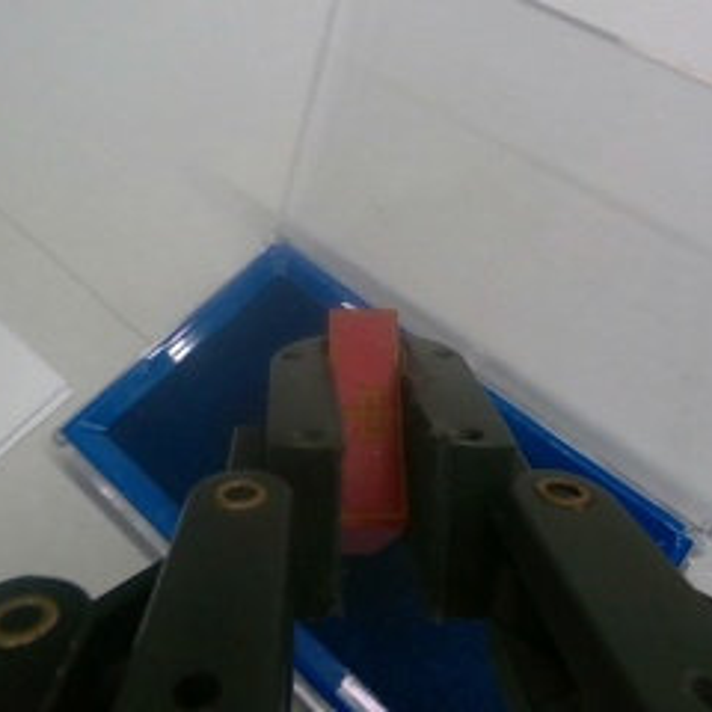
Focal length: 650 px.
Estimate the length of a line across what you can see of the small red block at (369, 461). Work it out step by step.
Actual size: about 3.9 cm
Edges: (362, 308), (374, 551)
Size in pixels = sqrt((374 - 362)^2 + (551 - 308)^2) = 243 px
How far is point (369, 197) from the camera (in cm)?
22.1
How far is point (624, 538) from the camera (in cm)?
6.3
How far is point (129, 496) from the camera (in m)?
0.156
